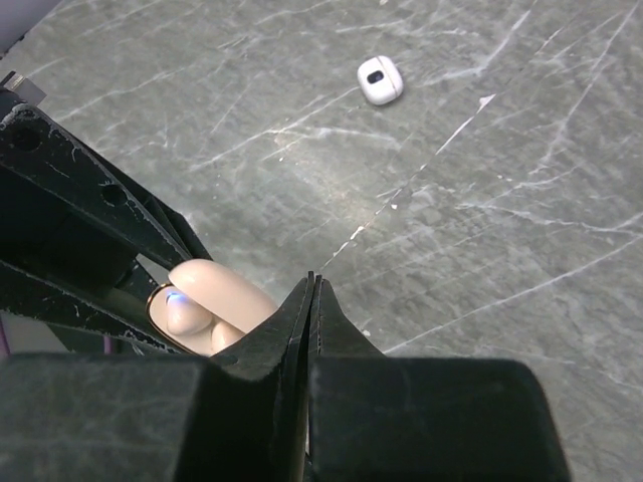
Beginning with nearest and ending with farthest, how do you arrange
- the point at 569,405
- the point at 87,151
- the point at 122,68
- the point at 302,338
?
1. the point at 302,338
2. the point at 87,151
3. the point at 569,405
4. the point at 122,68

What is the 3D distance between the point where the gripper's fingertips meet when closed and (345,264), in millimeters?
292

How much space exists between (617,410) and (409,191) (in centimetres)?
30.6

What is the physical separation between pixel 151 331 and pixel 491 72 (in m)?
0.456

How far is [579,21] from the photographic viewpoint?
454 millimetres

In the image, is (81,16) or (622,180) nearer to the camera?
(622,180)

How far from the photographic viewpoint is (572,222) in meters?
0.423

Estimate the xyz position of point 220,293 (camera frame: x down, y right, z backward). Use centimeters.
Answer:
(2.1, -4.2, -15.2)

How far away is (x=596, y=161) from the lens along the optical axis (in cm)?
42.9

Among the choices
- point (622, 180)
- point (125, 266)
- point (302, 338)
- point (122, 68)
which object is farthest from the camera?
point (122, 68)

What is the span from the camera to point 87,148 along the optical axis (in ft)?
0.488

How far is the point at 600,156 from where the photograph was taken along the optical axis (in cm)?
43.0

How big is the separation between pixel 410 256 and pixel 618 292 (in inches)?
8.58

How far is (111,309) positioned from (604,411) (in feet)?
1.506

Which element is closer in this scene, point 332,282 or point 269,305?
point 269,305

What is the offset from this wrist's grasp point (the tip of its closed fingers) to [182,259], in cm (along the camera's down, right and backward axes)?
(-1.0, -5.6, -1.7)

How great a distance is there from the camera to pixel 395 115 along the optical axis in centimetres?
45.9

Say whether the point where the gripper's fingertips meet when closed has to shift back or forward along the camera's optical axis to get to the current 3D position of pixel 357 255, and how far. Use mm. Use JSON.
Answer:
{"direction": "forward", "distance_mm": 291}

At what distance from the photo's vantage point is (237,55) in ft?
1.605

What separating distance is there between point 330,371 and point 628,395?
493 mm

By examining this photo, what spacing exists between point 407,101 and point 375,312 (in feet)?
0.805

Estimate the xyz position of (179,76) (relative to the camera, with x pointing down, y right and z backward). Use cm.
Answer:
(-20.3, -18.8, -49.3)

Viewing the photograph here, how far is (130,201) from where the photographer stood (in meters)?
0.157

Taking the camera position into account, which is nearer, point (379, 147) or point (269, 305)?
point (269, 305)

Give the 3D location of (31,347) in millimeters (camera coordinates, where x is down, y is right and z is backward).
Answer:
(128, -348, -458)

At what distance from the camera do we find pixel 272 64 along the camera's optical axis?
48.3 centimetres

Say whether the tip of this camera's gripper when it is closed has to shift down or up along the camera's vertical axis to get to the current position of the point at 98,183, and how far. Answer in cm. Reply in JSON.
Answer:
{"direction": "up", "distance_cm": 4.0}
